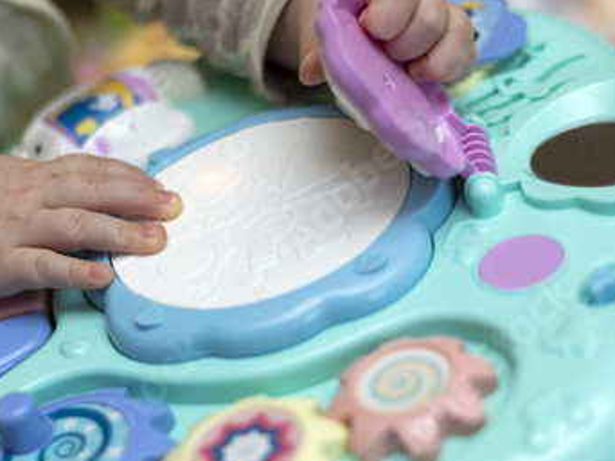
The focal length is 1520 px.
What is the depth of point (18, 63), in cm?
80.0
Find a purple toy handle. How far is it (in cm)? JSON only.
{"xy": [394, 96], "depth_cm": 56.2}
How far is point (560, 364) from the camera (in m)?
0.515
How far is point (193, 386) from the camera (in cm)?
54.9
